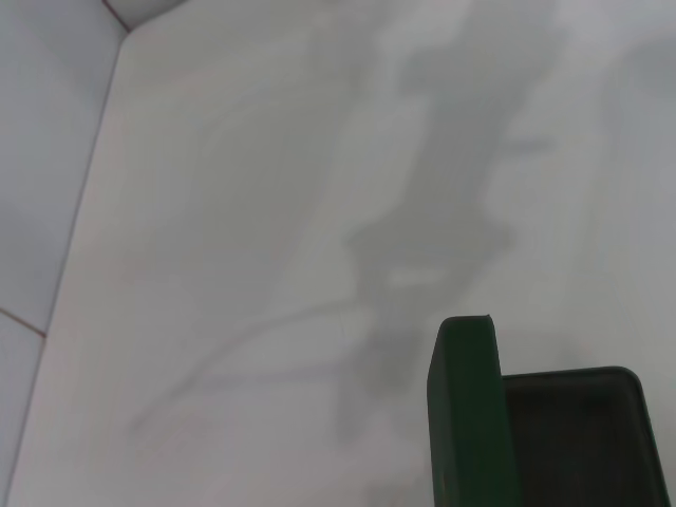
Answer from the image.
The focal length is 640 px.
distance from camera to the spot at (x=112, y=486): 39.0cm
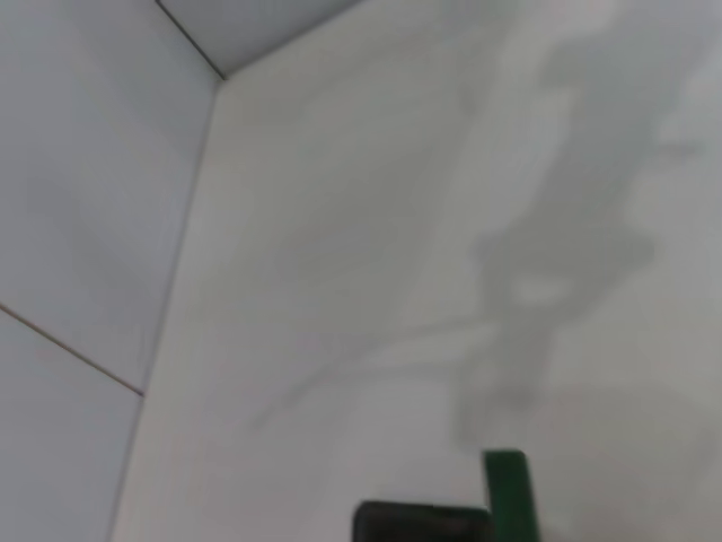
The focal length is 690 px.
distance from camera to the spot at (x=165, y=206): 60.3cm
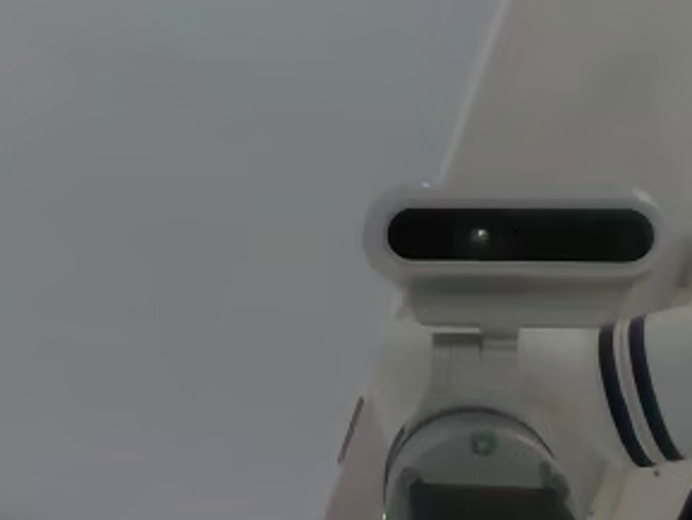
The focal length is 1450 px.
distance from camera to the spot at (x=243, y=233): 89.1cm
